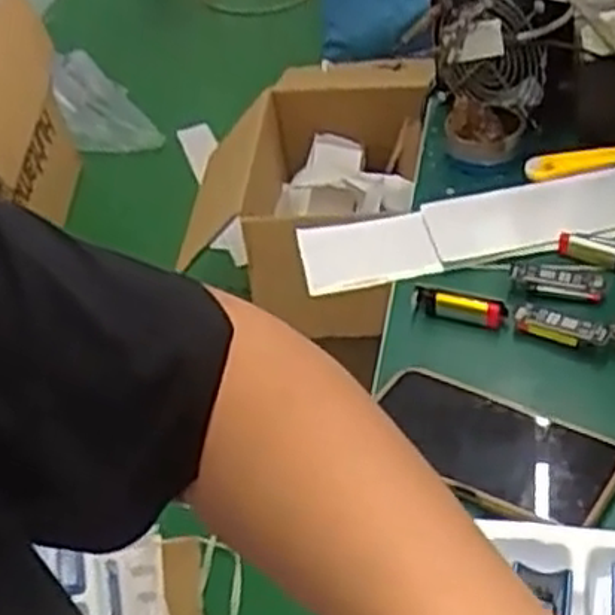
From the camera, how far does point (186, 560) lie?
146.7 centimetres

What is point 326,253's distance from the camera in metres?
0.718

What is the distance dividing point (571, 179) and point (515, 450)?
31.2 centimetres

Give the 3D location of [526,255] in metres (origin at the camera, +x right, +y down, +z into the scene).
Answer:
(0.165, -0.039, 0.684)

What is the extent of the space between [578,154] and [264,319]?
1.548ft

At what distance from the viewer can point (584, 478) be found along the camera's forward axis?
0.515 metres

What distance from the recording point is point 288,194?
1812mm

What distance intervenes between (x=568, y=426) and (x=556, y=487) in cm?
5.2

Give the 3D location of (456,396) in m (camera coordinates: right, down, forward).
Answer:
(0.096, 0.057, 0.580)

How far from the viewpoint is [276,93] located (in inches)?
71.01

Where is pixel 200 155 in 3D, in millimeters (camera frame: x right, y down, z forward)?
(-282, -415, 2819)

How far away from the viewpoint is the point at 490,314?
63.8cm

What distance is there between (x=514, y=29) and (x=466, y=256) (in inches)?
8.04

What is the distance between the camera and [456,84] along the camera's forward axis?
874mm

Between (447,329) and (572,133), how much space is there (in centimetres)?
26.9

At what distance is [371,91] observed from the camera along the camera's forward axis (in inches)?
68.82

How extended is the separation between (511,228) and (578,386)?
0.172 m

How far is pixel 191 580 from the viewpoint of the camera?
1.454 metres
